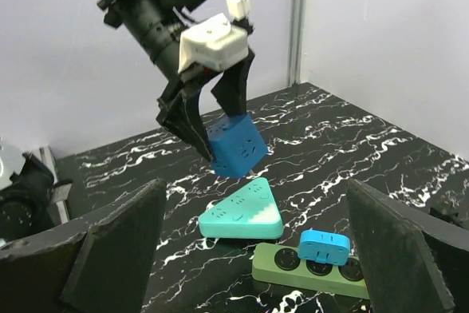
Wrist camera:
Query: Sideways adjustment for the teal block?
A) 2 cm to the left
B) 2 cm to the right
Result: A
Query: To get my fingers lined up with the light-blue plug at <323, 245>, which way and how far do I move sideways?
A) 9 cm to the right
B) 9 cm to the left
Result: A
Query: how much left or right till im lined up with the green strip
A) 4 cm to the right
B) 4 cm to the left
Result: A
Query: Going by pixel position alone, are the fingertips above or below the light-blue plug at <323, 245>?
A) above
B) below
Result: A
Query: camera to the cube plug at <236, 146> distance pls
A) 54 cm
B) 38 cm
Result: B
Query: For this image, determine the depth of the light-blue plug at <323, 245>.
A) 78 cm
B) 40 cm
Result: B
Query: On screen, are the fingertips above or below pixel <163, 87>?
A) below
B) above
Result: A
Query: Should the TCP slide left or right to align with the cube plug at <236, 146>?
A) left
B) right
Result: A
